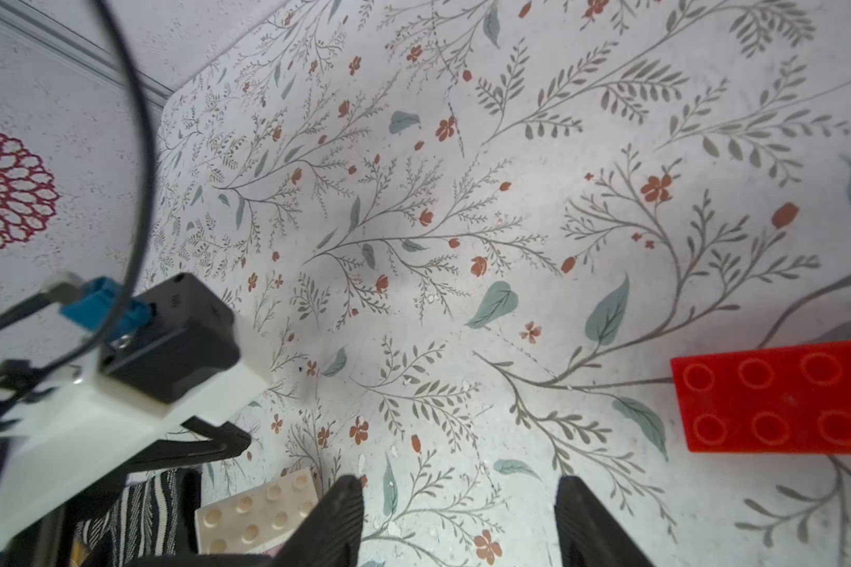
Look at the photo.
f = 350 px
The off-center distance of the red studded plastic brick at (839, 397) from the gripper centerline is 5 in to the right.
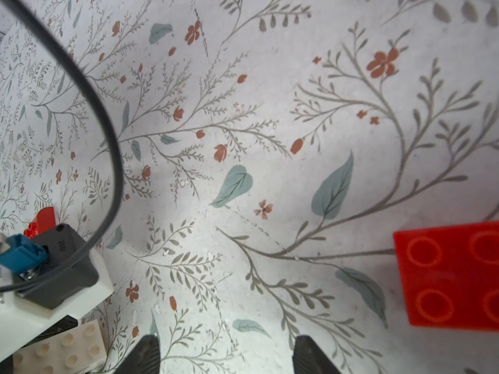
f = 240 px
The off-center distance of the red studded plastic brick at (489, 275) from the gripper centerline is 3 in to the right.
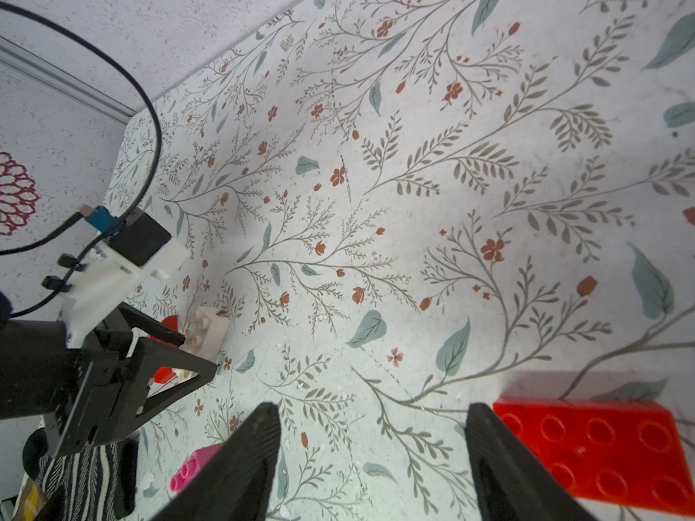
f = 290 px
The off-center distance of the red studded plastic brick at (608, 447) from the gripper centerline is 4 in to the right.
